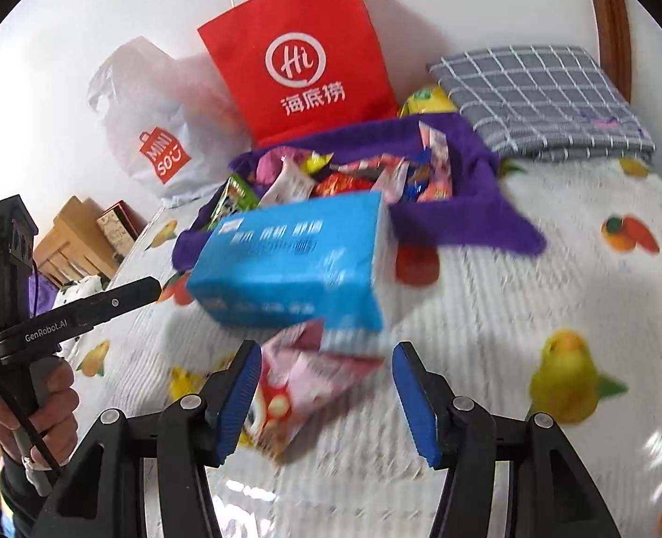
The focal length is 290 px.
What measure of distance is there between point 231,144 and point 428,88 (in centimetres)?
32.9

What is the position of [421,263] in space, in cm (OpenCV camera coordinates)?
(7.2, -0.4, 22.1)

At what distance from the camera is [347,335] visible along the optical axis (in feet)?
0.657

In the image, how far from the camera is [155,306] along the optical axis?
30.4 centimetres

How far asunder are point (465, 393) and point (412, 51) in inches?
19.16

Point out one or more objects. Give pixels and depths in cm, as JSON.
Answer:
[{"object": "pink packet", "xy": [303, 385], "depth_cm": 13.6}, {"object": "blue box", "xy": [294, 260], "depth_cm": 18.2}]

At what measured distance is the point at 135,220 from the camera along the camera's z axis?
74.1 centimetres

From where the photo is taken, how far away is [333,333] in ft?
0.672

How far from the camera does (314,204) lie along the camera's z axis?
8.47 inches

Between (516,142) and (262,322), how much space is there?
31.4 centimetres

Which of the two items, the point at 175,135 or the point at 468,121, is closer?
the point at 468,121

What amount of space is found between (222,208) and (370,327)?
0.214m

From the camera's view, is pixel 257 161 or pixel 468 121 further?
pixel 257 161

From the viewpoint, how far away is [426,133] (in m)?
0.279

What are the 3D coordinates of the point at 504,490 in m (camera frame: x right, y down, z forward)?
(0.092, 0.116, 0.096)

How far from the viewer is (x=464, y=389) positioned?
147mm

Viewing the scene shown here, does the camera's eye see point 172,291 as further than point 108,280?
No

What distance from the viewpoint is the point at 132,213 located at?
726 millimetres
